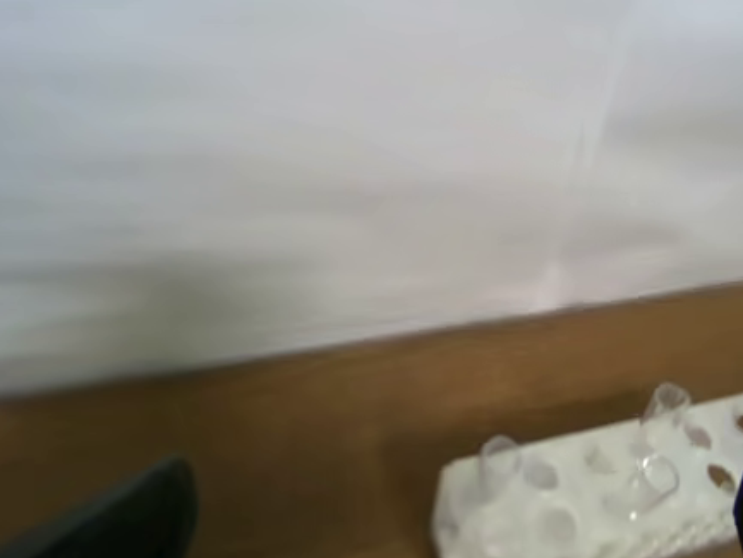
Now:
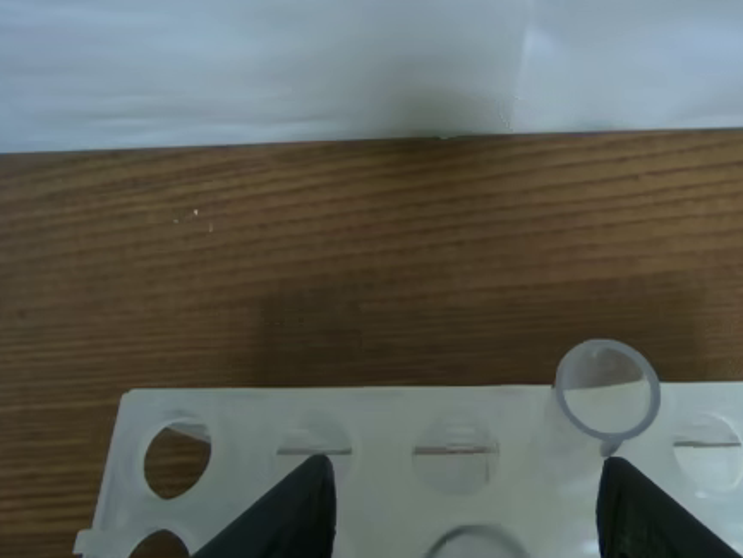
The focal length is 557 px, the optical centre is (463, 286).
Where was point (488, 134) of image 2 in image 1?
[518, 317]
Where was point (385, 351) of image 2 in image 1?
hidden
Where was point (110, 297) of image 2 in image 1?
[311, 453]
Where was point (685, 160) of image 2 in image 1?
[634, 318]
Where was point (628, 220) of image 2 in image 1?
[614, 357]
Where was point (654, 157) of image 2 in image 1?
[616, 318]
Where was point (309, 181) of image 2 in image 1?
[418, 359]
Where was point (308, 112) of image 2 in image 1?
[415, 317]
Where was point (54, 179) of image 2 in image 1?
[242, 381]
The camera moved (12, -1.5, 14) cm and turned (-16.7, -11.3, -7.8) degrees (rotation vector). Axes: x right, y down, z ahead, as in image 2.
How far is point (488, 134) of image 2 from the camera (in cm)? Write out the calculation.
Match in image 1: (518, 317)
Lens distortion: small
Corrected for the turn = (518, 317) rotated by (16.7, 11.3, 7.8) degrees = (642, 166)
Disparity in x = 642 - 488 = 154 px
Pixels from centre = 642 - 463 = 179 px
Depth = (focal length * move right - pixels from centre * move ahead) / disparity = (557 * 12 - 179 * 14) / 154 = (6684 - 2506) / 154 = 4178 / 154 = 27.1 cm
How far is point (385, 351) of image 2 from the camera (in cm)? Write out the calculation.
Match in image 1: hidden, so can't triangulate
Estimated depth ≈ 22.7 cm
